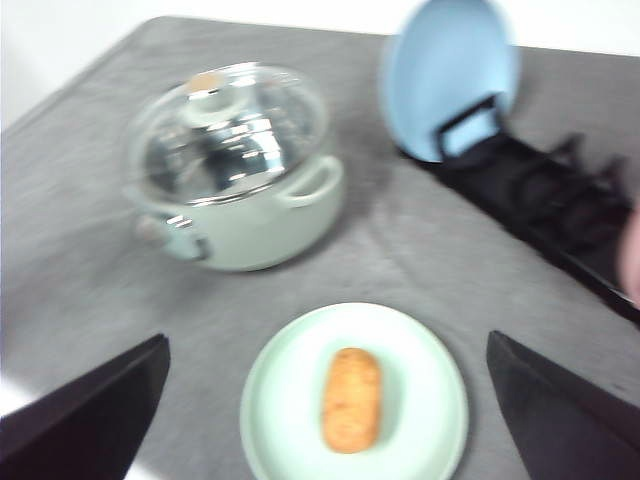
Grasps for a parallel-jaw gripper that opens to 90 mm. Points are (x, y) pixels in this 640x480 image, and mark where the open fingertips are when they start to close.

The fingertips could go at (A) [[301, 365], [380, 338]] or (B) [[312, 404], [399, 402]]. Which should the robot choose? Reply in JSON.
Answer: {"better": "B", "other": "slips"}

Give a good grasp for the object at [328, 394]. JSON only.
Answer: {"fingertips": [[317, 397], [395, 406]]}

